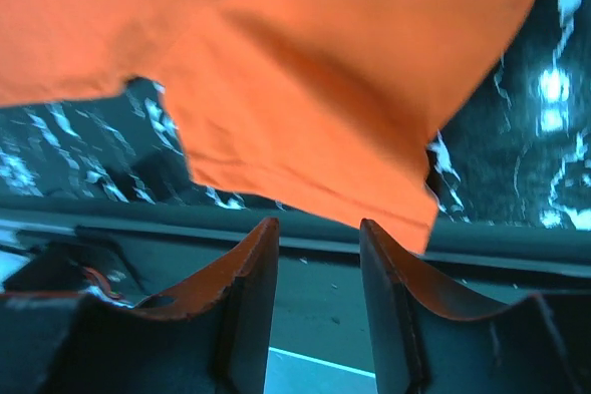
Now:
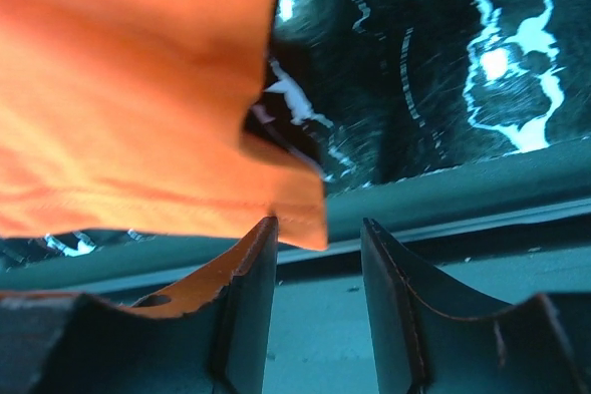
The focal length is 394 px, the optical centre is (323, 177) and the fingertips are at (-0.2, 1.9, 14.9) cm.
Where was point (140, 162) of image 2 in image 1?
[319, 164]
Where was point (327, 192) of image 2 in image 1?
[437, 217]
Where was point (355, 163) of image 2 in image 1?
[464, 205]
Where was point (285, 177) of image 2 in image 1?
[413, 200]
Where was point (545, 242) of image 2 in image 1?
[573, 288]
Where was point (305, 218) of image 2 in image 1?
[415, 230]
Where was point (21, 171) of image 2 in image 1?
[230, 146]
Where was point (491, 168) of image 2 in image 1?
[551, 232]
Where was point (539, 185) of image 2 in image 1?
[578, 251]
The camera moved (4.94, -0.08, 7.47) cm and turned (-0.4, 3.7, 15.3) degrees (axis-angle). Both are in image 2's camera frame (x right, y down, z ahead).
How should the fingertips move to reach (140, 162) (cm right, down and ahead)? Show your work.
Match in image 1: (319, 164)
Lens distortion: small
With the camera's turn undone = (319, 164) rotated by (0.4, -3.7, -15.3) degrees = (290, 166)
Parallax in x = 290 - 140 = 150 px
Pixels from centre = 290 - 323 = -33 px
Depth = (focal length · move right - pixels from centre · move ahead) / parallax = (394 · 4.94 - (-33) · 7.47) / 150 = (1946.36 - (-246.51)) / 150 = 2192.87 / 150 = 14.6 cm
Right of the camera = (x - centre x) · depth / focal length = (140 - 323) · 14.6 / 394 = -6.8 cm
Down from the camera = (y - centre y) · depth / focal length = (162 - 177) · 14.6 / 394 = -0.6 cm
From the fingertips = (right, down, depth) - fingertips = (-6.8, -0.6, 14.6) - (-0.2, 1.9, 14.9) = (-6.6, -2.5, -0.3) cm
Between the fingers? no
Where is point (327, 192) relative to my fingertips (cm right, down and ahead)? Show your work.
Match in image 1: (437, 217)
Lens distortion: small
With the camera's turn undone = (437, 217) rotated by (0.4, -3.7, -15.3) degrees = (416, 186)
Parallax in x = 416 - 327 = 89 px
Pixels from centre = 416 - 323 = 93 px
Depth = (focal length · move right - pixels from centre · move ahead) / parallax = (394 · 4.94 - 93 · 7.47) / 89 = (1946.36 - 694.71) / 89 = 1251.65 / 89 = 14.1 cm
Right of the camera = (x - centre x) · depth / focal length = (327 - 323) · 14.1 / 394 = 0.1 cm
Down from the camera = (y - centre y) · depth / focal length = (192 - 177) · 14.1 / 394 = 0.5 cm
From the fingertips = (right, down, depth) - fingertips = (0.1, 0.5, 14.1) - (-0.2, 1.9, 14.9) = (0.3, -1.4, -0.8) cm
Between the fingers? maybe
